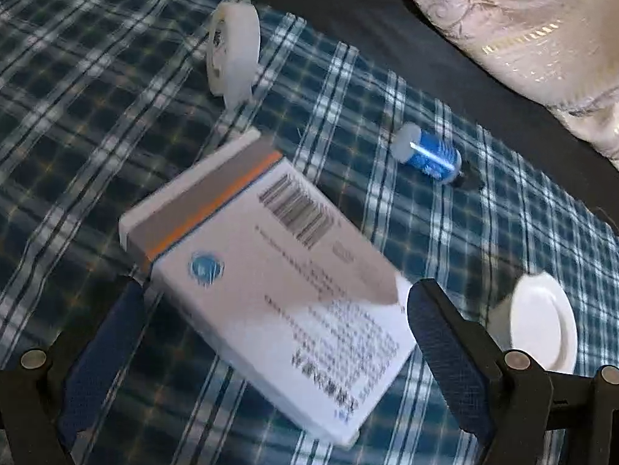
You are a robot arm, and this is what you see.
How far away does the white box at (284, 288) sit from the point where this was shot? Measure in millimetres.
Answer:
114
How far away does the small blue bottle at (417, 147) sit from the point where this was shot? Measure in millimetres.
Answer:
175
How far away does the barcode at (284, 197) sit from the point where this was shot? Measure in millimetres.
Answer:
131
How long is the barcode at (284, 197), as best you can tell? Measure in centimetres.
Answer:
2.5
